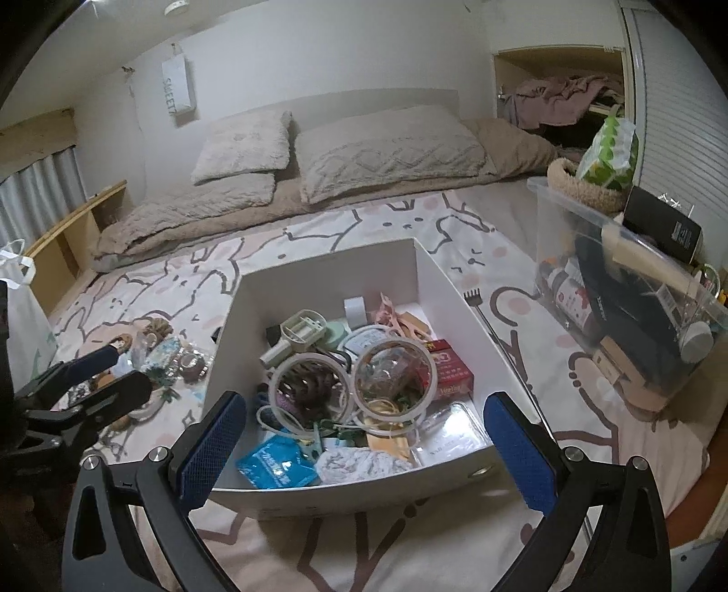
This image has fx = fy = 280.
Compare the surface at (433, 303) with the surface at (287, 511): which one is closer to the camera?
(A) the surface at (287, 511) (B) the surface at (433, 303)
A

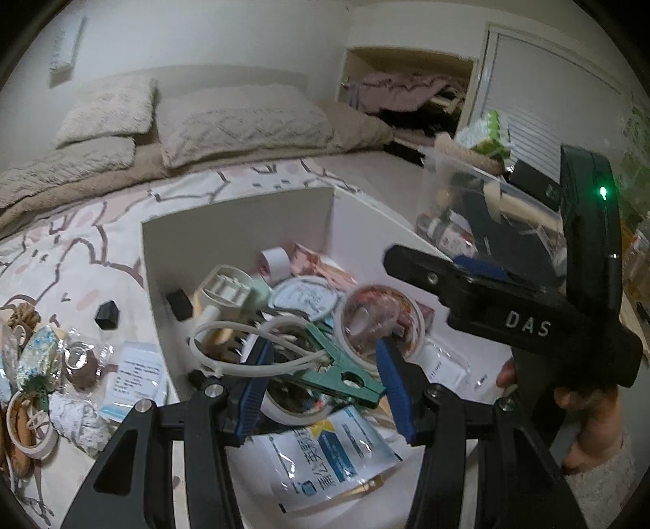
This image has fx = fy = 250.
Compare the surface at (462, 252) with the surface at (429, 411): which one is closer to the camera?
(A) the surface at (462, 252) (B) the surface at (429, 411)
B

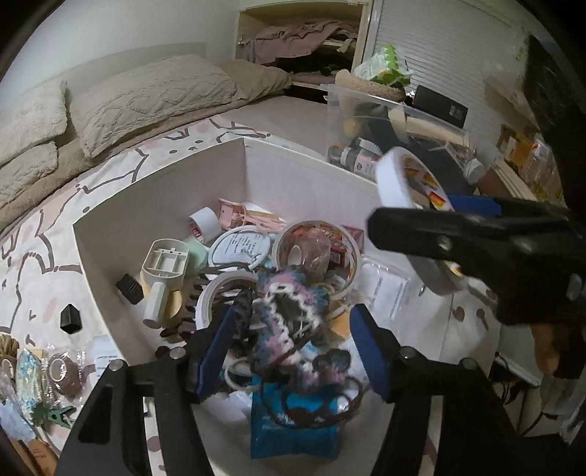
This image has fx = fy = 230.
Compare the surface at (366, 215) with the surface at (234, 375): which one is closer to the camera?
(A) the surface at (234, 375) (B) the surface at (366, 215)
A

